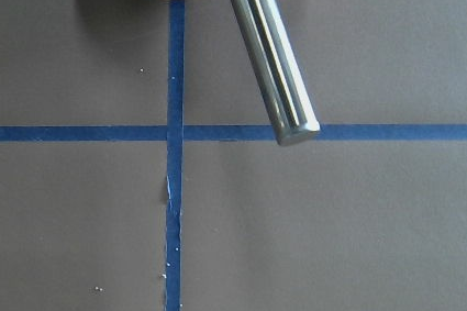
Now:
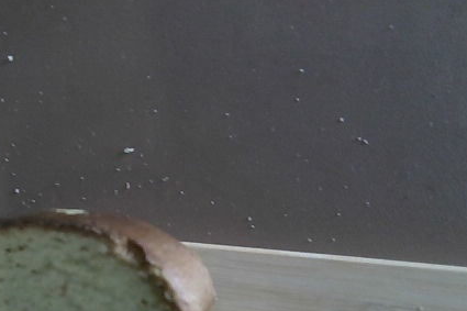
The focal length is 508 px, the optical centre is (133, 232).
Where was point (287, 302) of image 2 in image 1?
out of view
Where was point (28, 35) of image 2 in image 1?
out of view
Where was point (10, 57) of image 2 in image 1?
out of view
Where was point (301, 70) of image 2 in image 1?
out of view
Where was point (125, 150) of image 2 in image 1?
out of view
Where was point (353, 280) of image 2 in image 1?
out of view
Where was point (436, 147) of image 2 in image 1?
out of view
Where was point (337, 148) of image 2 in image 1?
out of view
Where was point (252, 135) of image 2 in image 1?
out of view
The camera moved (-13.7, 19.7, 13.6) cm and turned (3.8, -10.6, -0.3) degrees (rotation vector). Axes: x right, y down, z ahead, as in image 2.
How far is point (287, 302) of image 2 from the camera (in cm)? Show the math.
Same point in image 1: out of view, so can't triangulate
Depth by eye ≈ 21.0 cm
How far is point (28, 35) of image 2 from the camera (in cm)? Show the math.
Same point in image 1: out of view, so can't triangulate
Depth by eye ≈ 26.1 cm
